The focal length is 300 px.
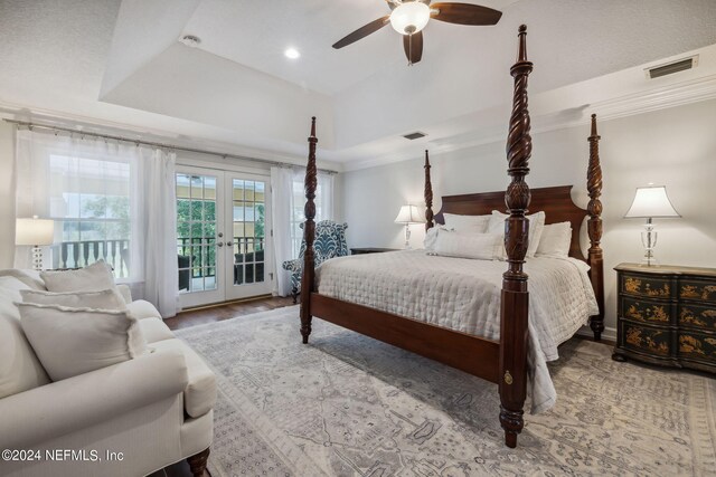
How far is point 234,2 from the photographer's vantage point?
2533mm

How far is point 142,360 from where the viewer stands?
1.14 meters

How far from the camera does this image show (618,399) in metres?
1.97

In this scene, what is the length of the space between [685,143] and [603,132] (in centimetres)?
61

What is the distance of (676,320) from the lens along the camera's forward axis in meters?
2.30

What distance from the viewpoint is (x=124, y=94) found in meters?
2.99

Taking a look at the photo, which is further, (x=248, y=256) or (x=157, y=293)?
(x=248, y=256)

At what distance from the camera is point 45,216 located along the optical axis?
3.14m

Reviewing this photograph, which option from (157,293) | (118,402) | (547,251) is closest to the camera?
(118,402)

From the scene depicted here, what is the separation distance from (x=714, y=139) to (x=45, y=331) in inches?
176

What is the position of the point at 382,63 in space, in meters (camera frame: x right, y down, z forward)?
(0.28, -2.08, 3.55)

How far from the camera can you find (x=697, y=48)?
6.66 ft

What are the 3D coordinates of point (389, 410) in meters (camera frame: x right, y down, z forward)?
(0.20, 1.07, 1.87)

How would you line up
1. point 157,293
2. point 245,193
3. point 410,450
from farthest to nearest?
point 245,193 → point 157,293 → point 410,450

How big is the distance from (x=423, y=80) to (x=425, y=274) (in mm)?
2460

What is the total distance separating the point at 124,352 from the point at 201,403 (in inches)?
14.7

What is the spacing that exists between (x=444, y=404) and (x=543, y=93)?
2.69 metres

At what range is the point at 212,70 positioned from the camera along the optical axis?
11.2 ft

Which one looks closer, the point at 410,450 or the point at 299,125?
the point at 410,450

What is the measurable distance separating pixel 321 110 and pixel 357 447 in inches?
165

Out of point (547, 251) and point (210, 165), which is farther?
point (210, 165)

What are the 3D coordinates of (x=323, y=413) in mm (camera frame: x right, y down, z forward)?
(-208, 1070, 1826)

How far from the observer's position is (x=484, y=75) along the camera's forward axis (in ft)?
9.64
